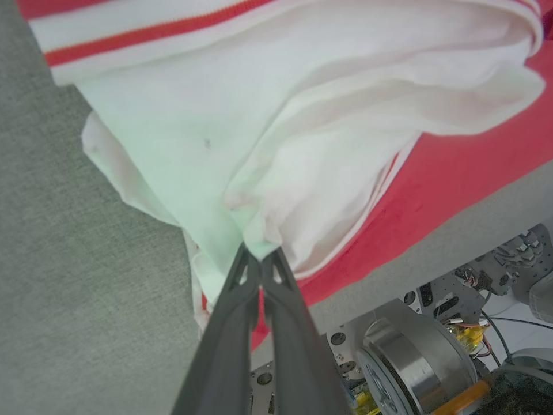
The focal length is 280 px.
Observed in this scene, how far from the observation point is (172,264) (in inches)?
5.48

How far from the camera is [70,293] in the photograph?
5.10 inches

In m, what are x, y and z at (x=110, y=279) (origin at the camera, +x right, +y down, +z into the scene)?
(-0.083, 0.036, 0.133)

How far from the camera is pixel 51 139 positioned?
0.341 ft

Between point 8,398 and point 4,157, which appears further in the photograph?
point 8,398

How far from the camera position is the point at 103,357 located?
0.147 metres

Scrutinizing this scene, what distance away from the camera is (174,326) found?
0.499ft

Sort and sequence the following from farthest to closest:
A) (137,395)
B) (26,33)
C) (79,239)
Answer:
(137,395)
(79,239)
(26,33)

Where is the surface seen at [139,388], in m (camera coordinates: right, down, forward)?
(-0.081, 0.107, 0.160)

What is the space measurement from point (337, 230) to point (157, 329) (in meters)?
0.114

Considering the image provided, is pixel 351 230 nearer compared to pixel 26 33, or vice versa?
pixel 26 33

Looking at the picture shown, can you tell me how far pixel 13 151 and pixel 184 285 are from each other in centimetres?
9.4

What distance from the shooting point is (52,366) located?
141 mm

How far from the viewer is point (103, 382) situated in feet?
0.498

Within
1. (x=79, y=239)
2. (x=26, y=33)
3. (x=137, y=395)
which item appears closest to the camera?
(x=26, y=33)

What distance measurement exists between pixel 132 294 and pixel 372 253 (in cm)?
14.4

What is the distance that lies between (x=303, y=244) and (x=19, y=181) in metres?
0.131

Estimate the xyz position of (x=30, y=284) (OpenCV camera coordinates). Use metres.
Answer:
(-0.115, 0.036, 0.122)

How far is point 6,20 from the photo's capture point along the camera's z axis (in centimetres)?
8.7

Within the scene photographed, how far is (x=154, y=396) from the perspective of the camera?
0.541ft

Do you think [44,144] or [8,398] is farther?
[8,398]

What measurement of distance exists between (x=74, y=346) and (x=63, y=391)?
0.108 ft
